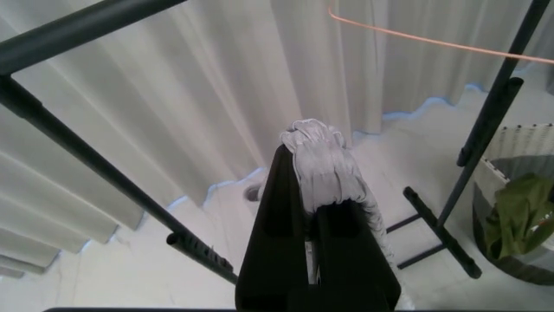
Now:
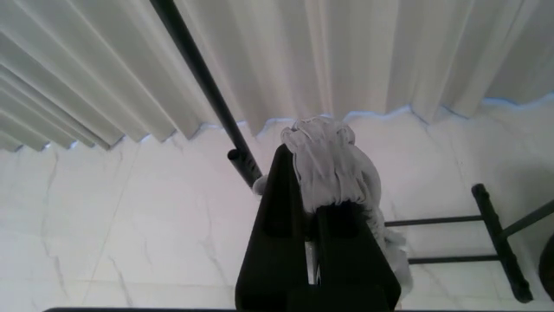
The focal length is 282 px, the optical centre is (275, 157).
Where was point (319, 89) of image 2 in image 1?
[247, 147]
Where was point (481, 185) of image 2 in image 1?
[409, 187]
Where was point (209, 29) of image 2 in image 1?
[126, 124]
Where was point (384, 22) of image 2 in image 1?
[281, 79]
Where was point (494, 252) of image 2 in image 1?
[439, 242]
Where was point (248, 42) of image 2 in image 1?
[168, 125]
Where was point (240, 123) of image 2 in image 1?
[180, 199]
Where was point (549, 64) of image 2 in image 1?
[416, 78]
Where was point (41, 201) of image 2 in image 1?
out of view
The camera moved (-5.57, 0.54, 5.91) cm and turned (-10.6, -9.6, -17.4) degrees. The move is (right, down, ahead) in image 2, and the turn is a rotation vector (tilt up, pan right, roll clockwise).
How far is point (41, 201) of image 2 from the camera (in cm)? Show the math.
Same point in image 1: out of view, so can't triangulate
Depth: about 158.8 cm
